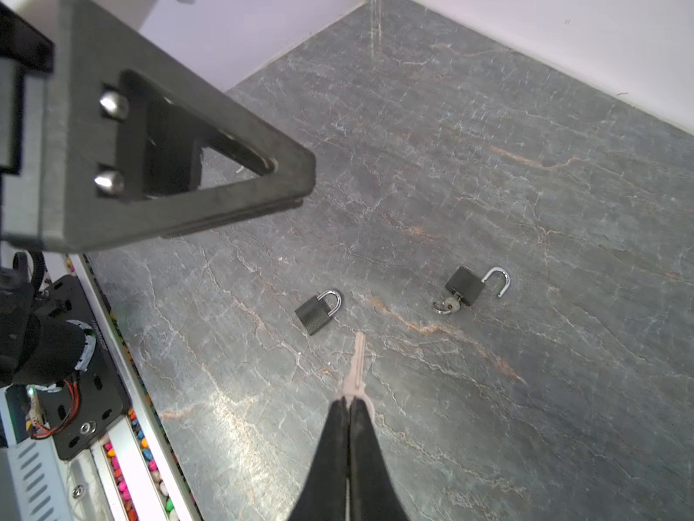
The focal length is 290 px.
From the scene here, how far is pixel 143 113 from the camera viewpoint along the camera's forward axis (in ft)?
0.312

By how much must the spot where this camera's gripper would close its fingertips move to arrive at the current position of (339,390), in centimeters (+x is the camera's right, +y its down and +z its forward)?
(-0.6, 7.6, 20.6)

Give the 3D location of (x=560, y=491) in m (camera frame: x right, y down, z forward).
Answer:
(0.181, 0.184, 0.255)

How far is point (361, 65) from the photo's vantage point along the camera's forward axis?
0.505 metres

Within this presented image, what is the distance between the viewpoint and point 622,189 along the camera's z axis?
0.362 meters

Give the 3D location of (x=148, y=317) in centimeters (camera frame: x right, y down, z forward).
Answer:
(-23.8, 6.3, 35.4)

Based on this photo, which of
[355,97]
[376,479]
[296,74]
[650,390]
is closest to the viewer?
[376,479]

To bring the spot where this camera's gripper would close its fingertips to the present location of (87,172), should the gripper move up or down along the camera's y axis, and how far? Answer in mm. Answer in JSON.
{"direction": "up", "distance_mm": 71}

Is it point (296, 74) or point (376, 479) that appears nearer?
point (376, 479)

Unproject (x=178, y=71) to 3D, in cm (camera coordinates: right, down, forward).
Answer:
(-5.3, -5.6, 9.0)

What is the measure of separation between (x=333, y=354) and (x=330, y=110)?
354 millimetres

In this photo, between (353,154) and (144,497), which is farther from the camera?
(353,154)

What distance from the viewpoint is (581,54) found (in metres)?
0.444

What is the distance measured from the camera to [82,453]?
11.75 inches

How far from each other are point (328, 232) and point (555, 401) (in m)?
0.289

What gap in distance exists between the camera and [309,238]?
1.232 ft

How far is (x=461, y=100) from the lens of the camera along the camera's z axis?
17.68 inches

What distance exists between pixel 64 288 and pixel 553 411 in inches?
22.17

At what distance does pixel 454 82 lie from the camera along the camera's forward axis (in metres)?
0.466

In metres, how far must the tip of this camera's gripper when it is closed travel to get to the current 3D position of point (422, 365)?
0.228

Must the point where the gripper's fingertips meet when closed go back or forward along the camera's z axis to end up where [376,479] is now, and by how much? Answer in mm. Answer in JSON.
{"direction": "back", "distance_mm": 31}

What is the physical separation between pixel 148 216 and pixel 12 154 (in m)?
0.035

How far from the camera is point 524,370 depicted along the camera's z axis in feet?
0.963

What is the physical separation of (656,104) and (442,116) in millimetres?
293

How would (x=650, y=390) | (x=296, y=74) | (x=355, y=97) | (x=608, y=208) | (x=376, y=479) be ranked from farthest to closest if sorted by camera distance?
(x=296, y=74) > (x=355, y=97) > (x=608, y=208) > (x=650, y=390) > (x=376, y=479)

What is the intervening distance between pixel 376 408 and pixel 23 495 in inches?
13.81

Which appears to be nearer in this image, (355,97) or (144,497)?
(144,497)
